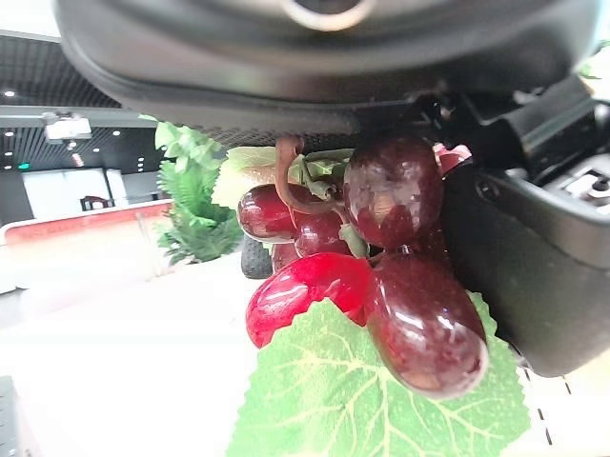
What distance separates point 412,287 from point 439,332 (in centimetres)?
1.1

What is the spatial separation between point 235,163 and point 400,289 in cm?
7.3

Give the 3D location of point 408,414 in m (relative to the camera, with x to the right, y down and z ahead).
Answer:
(0.022, 0.044, 0.073)

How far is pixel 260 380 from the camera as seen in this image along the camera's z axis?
0.227 ft

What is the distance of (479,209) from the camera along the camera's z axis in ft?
0.207

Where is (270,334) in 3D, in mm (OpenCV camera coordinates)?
(-13, 26, 77)

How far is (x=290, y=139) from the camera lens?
0.256 ft

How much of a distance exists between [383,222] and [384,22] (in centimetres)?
3.9

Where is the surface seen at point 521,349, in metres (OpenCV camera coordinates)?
(0.050, 0.028, 0.074)

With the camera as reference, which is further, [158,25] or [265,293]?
[265,293]

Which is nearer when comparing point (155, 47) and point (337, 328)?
point (155, 47)

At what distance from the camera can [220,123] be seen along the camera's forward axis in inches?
2.41

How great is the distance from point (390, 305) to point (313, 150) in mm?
50

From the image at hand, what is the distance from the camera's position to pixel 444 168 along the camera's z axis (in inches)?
2.94

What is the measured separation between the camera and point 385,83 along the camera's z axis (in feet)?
0.171

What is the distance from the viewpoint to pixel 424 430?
7.4 cm

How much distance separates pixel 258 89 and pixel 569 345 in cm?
8.2

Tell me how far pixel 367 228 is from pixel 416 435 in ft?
0.176

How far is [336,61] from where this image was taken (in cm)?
4.8

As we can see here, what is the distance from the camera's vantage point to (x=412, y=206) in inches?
2.67
